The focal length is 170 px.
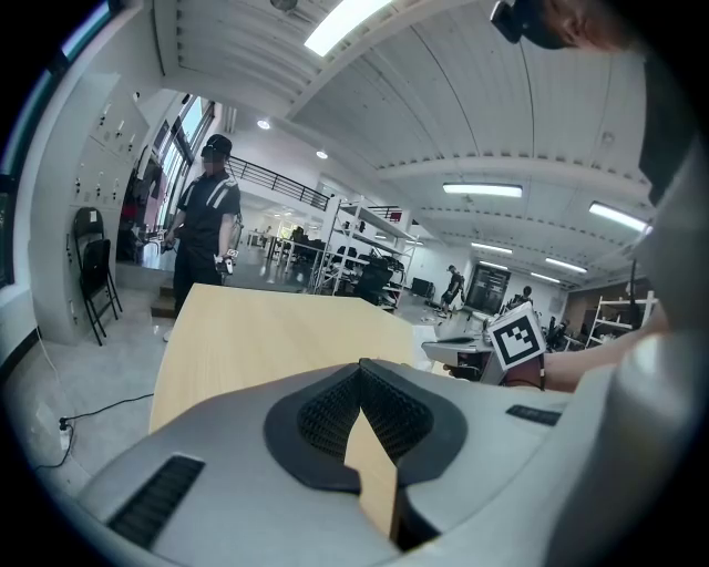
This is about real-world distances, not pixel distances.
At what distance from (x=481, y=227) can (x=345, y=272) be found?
151.11 inches

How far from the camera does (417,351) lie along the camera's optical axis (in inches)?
11.09

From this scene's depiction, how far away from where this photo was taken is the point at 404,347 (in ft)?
2.015

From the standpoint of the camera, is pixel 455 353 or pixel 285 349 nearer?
pixel 455 353

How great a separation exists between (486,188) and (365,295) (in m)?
2.243

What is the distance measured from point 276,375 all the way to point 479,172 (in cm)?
298.2

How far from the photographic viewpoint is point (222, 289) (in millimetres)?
572

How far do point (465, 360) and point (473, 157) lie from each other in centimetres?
266.5

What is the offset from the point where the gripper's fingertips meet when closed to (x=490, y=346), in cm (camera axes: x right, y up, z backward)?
(18.3, -3.8, -8.2)

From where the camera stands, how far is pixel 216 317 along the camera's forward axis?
1.292 ft

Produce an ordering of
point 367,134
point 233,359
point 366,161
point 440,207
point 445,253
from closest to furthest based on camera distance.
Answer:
point 233,359
point 367,134
point 366,161
point 440,207
point 445,253

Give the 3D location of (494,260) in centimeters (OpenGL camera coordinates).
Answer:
(462.6, 71.9, -460.8)

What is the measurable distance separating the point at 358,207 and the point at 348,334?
2180 millimetres

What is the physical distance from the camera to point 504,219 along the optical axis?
274.1 cm

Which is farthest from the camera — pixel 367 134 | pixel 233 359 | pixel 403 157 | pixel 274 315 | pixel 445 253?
pixel 445 253

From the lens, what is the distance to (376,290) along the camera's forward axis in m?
2.387

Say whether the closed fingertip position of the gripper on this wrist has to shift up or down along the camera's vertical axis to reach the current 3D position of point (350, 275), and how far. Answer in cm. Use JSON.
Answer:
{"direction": "up", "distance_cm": 16.8}

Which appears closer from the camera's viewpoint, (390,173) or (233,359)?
(233,359)

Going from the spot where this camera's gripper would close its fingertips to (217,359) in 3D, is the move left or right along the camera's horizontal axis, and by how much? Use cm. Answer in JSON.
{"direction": "left", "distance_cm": 28.9}

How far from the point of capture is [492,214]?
2.854 m

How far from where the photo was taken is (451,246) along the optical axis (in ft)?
15.635

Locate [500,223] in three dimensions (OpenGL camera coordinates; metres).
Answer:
(3.265, 1.343, -2.967)

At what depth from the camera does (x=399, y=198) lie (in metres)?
3.543

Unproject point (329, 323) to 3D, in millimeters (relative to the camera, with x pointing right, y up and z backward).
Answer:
(-101, -162, -631)

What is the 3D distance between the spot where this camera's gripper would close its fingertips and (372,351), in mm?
449

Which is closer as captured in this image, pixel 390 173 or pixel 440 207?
pixel 390 173

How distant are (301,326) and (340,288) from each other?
2.039m
